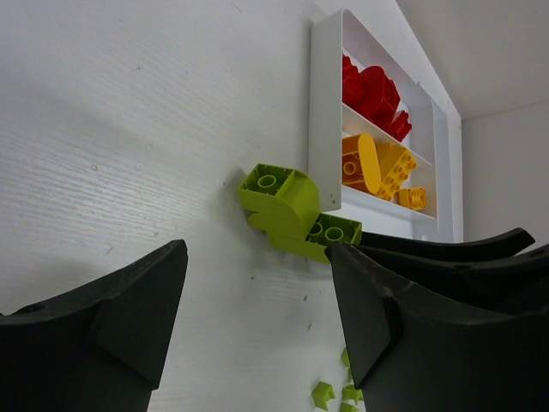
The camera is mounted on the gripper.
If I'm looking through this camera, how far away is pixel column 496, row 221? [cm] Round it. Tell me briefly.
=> Looking through the camera, pixel column 496, row 221 is about 75 cm away.
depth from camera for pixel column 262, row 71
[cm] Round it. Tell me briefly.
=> Looking through the camera, pixel column 262, row 71 is about 29 cm away.
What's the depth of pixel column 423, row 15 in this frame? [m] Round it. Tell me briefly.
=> Pixel column 423, row 15 is at a depth of 0.58 m.
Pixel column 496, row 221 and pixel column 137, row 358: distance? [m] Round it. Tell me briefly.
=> The Euclidean distance from pixel column 496, row 221 to pixel column 137, row 358 measures 0.85 m.
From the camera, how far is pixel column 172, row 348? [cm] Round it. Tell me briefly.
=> The range from the camera to pixel column 172, row 348 is 20 cm.
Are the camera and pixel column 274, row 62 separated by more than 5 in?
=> yes
